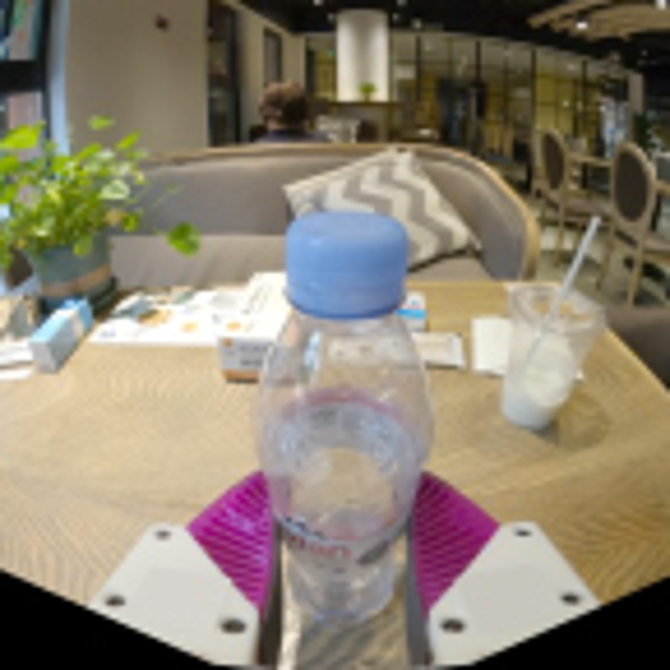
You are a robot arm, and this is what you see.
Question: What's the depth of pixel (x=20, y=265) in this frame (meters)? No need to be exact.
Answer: 1.1

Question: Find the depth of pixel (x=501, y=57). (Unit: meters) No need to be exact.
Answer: 4.7

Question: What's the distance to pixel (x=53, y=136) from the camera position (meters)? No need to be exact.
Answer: 1.4

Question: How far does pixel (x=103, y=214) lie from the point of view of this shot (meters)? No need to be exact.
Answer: 0.5

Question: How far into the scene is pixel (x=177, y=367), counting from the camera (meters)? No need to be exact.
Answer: 0.4

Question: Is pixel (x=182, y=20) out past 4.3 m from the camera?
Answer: No.

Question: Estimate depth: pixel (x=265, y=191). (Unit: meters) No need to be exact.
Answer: 1.4

